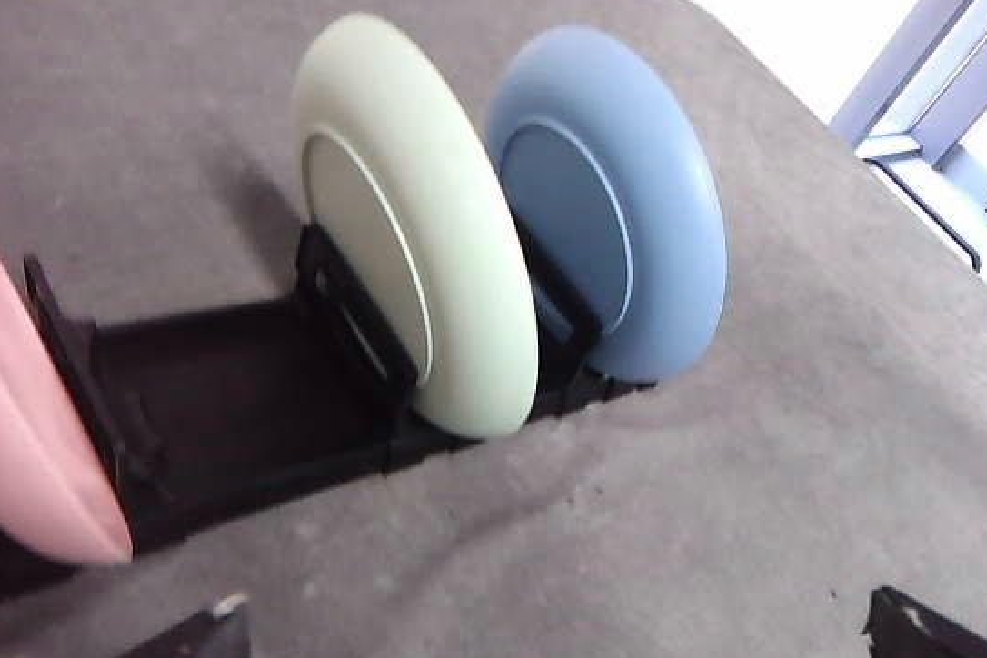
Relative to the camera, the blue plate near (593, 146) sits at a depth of 35cm.
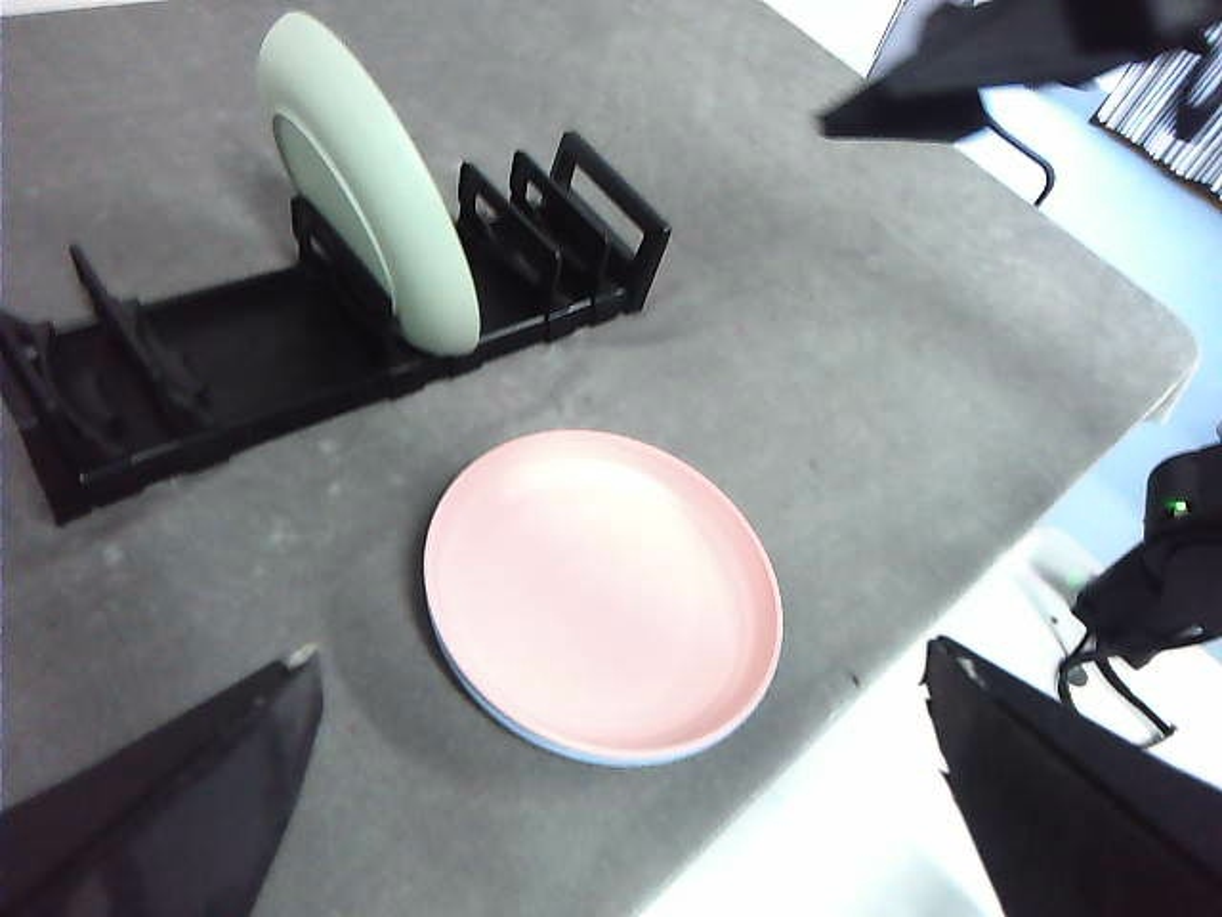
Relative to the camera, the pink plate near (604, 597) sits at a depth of 49cm.
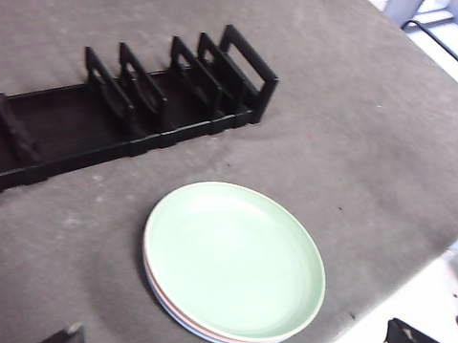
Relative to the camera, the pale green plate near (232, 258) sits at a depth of 49cm.
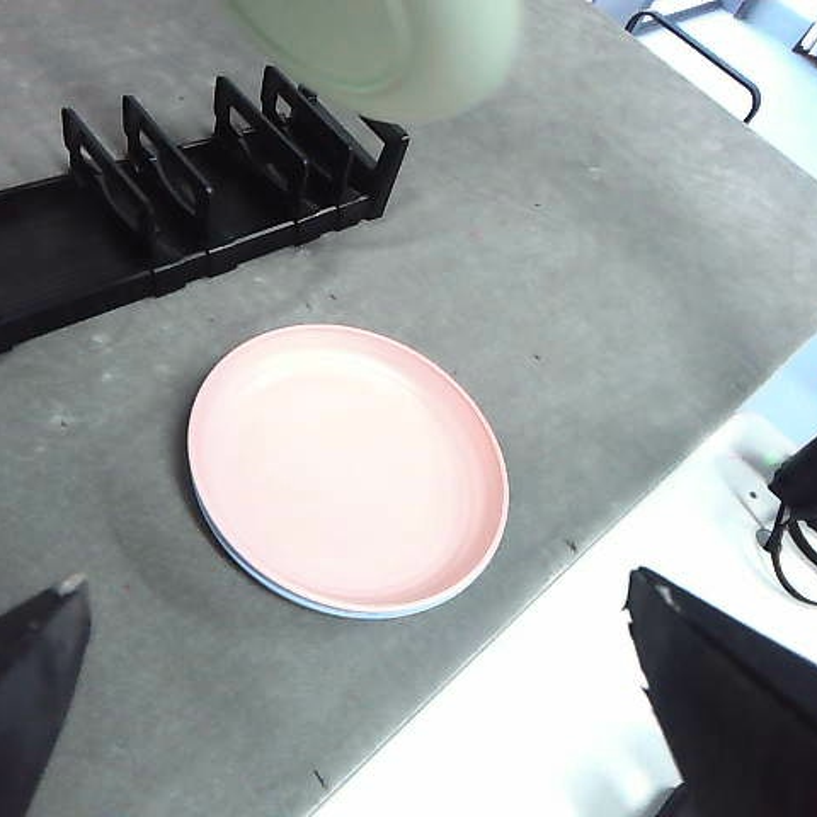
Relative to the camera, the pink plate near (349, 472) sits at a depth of 49cm.
